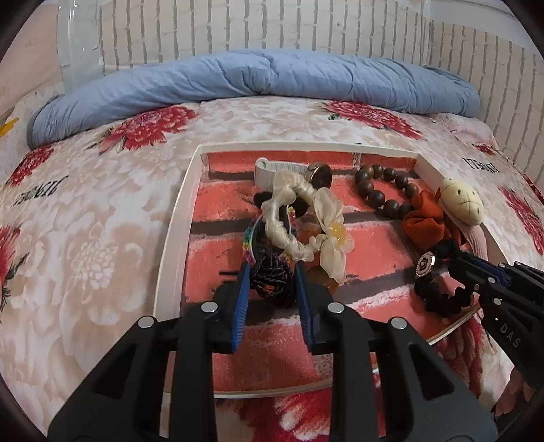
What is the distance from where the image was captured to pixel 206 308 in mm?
73

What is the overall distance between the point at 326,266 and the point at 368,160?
0.207m

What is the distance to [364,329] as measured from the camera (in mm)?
61

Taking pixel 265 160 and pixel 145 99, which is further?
pixel 145 99

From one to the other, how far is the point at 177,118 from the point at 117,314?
1.433 ft

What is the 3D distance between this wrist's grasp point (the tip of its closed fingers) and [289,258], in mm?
14

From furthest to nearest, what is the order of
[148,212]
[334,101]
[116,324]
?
1. [334,101]
2. [148,212]
3. [116,324]

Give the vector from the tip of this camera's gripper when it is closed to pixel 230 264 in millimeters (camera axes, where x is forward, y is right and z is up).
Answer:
(25, -32, -2)

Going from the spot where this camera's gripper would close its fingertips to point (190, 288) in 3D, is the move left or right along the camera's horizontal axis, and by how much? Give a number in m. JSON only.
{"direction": "left", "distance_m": 0.058}

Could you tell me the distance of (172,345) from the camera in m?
0.061

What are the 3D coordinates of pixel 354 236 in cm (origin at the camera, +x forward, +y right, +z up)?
(18.1, 7.5, -1.8)

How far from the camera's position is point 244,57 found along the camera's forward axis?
0.486 metres

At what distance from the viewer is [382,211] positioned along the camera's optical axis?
0.208 meters

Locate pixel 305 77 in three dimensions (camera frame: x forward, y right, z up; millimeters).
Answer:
(504, 97, 399)

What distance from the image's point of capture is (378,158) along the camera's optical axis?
10.57 inches

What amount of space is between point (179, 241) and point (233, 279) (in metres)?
0.051

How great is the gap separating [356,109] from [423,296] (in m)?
0.540

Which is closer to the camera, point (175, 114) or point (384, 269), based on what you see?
point (384, 269)

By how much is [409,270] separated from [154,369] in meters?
0.193

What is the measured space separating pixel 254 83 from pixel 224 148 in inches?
15.59

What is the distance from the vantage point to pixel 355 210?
0.207 m

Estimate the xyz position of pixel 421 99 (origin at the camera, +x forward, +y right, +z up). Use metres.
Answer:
(0.534, 0.549, 0.430)

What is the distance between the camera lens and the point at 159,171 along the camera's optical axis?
248 mm

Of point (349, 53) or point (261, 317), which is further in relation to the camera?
point (349, 53)

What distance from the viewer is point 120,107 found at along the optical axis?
437mm

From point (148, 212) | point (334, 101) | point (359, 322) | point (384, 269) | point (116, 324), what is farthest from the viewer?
point (334, 101)

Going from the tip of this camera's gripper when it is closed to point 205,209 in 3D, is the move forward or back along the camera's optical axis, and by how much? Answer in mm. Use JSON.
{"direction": "forward", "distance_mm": 66}
